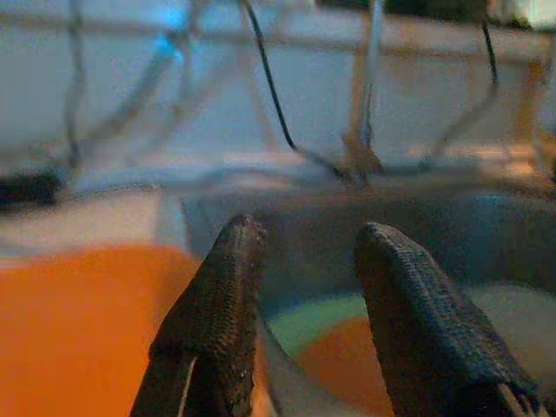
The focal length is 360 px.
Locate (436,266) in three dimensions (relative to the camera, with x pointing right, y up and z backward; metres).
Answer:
(0.032, -0.012, -0.072)

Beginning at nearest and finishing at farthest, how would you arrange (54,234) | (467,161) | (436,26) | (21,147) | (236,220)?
(236,220) < (54,234) < (21,147) < (436,26) < (467,161)

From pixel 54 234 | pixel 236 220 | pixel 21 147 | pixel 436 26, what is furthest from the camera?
pixel 436 26

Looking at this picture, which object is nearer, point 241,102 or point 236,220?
point 236,220

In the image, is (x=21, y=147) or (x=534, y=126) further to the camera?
(x=534, y=126)

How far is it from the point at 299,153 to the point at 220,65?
168mm

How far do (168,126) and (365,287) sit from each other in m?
0.44

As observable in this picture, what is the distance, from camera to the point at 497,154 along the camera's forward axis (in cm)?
67.2

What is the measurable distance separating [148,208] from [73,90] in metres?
0.17

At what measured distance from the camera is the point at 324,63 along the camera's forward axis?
50.7 cm

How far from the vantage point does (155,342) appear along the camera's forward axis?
0.06 m

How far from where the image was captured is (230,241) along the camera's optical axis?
0.08 metres

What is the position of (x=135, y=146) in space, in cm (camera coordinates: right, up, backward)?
(-19.6, 8.6, -46.9)

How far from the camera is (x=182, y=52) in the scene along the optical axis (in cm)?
44.3

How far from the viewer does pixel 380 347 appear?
0.08m

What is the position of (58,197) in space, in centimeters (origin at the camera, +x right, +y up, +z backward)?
(-26.8, 1.5, -41.7)

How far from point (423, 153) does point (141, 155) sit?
1.524ft

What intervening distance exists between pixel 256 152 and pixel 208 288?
18.42 inches

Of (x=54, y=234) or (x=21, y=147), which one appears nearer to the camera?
(x=54, y=234)

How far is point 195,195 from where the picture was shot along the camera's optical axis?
0.45 meters

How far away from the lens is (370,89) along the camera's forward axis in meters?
0.49

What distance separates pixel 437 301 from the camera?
6.4 centimetres

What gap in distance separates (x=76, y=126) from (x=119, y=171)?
0.07 m
